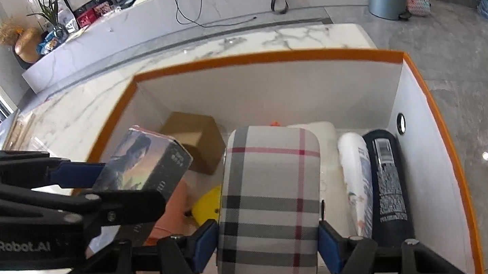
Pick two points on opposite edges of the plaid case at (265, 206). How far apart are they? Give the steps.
Physical span ≈ 5.4 cm
Opposite edges: (220, 204), (319, 209)
Span in pixels = sqrt((319 - 220)^2 + (209 - 204)^2) = 99 px
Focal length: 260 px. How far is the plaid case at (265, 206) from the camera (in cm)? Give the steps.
Depth = focal length * physical span / span in pixels = 260 * 5.4 / 99 = 14.2 cm
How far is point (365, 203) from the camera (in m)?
0.191
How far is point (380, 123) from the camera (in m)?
0.281
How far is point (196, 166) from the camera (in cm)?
28.5
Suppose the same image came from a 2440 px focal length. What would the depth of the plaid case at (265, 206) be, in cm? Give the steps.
Depth = focal length * physical span / span in pixels = 2440 * 5.4 / 99 = 133.1 cm
